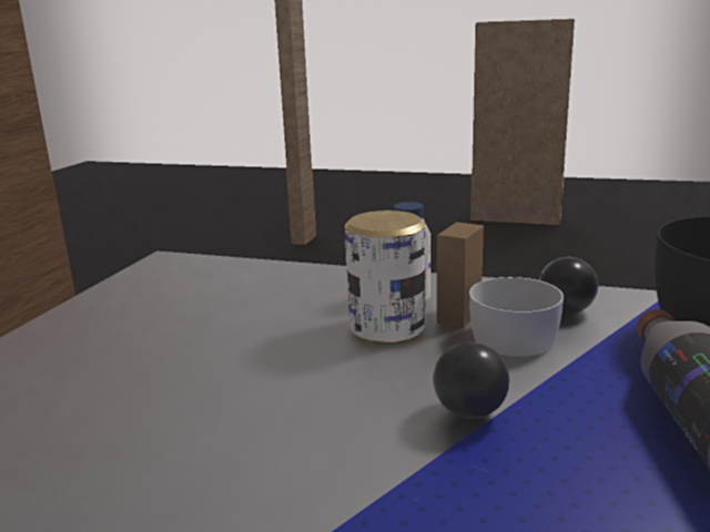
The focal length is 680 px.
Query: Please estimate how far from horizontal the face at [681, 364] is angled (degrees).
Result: 46
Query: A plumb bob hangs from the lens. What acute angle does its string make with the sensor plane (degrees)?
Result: 20
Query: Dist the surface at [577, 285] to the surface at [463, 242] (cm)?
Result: 12
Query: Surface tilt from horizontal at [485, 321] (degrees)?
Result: 86
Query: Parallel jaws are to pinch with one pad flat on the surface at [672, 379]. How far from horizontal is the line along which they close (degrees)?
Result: 22
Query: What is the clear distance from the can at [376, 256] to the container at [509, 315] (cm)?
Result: 4
